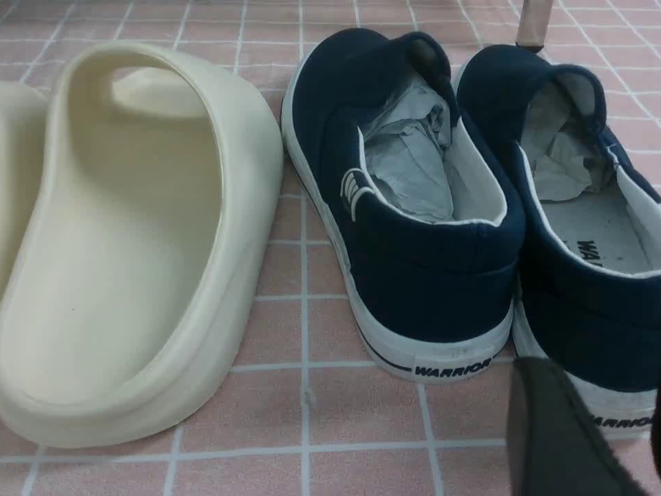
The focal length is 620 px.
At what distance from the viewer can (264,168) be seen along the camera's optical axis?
33.5 centimetres

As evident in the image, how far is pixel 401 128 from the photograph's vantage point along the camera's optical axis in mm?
319

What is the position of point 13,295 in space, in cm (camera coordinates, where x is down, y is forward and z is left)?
(2.0, 25.9, 13.0)

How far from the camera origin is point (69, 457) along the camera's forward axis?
0.245 m

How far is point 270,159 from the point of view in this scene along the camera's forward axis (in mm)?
348

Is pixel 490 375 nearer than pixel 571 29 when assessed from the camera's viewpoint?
Yes

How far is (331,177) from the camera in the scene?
0.960ft

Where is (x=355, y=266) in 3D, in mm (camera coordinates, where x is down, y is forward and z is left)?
(8, 267, -11)

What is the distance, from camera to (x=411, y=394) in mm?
266

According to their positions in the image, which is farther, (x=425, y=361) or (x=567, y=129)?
(x=567, y=129)

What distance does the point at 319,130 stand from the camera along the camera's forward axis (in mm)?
324

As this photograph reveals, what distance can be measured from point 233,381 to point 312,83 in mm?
174

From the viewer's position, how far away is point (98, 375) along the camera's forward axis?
252mm

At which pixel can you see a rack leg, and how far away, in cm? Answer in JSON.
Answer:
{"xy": [534, 23], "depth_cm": 49.4}

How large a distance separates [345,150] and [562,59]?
290 millimetres

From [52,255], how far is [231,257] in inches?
3.15

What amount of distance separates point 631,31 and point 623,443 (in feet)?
1.348
